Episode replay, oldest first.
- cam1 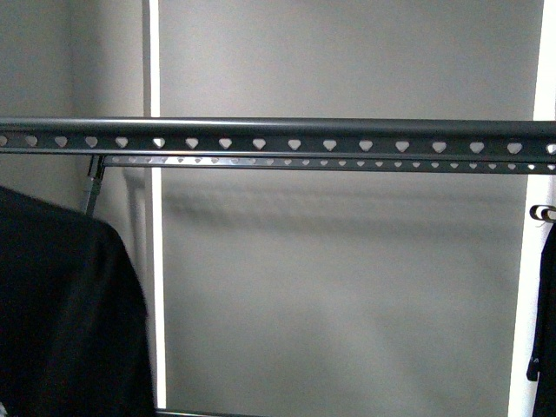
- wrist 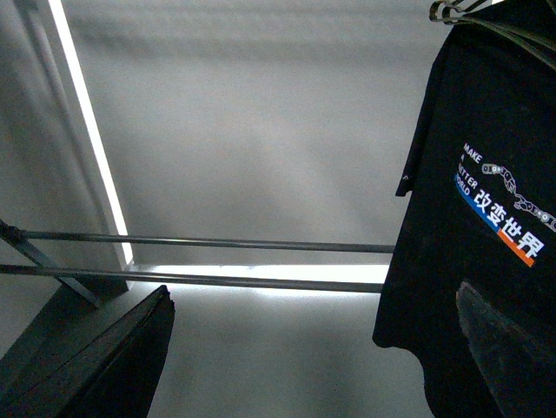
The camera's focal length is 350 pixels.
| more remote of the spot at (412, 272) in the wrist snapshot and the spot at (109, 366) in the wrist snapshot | The spot at (412, 272) in the wrist snapshot |
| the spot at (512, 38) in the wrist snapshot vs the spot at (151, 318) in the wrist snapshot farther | The spot at (512, 38) in the wrist snapshot |
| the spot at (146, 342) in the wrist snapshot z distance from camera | 3.2 inches |
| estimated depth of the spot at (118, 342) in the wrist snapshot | 2.9 inches |
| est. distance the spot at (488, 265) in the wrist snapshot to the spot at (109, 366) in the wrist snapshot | 22.9 inches |
